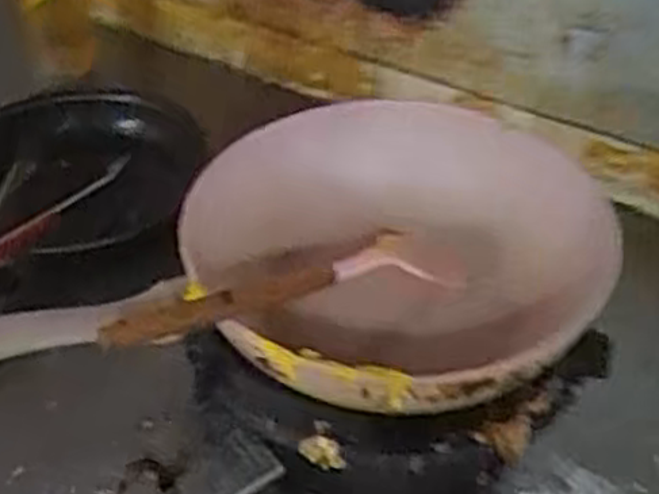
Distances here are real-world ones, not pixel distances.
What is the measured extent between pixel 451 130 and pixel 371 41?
1.309ft

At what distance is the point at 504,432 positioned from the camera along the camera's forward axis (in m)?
0.640

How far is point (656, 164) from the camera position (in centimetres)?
102.6

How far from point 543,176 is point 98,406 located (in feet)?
1.388

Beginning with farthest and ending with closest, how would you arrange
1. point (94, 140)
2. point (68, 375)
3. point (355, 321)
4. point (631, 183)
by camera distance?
point (94, 140) > point (631, 183) > point (68, 375) > point (355, 321)

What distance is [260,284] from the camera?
2.337ft

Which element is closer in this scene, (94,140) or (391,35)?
(391,35)

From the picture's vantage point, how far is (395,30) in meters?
1.083

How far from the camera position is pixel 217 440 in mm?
724

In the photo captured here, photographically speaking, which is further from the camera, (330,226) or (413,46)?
(413,46)

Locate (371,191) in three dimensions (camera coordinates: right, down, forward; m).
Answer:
(0.032, -0.043, 0.754)

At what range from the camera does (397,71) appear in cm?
112.9

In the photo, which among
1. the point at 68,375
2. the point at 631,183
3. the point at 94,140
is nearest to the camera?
the point at 68,375

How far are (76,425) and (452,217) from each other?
376 mm

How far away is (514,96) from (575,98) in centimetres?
7.2

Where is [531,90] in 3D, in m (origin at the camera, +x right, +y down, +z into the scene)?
(0.216, -0.169, 1.062)

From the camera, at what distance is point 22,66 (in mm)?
1358

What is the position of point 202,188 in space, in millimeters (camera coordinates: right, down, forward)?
(-99, -45, 749)

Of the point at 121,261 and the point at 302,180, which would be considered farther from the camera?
the point at 121,261

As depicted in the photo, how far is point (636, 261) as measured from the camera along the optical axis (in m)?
1.077

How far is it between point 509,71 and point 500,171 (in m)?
0.351

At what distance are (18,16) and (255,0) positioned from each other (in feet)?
1.276

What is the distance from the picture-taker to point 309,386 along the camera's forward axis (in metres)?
0.622
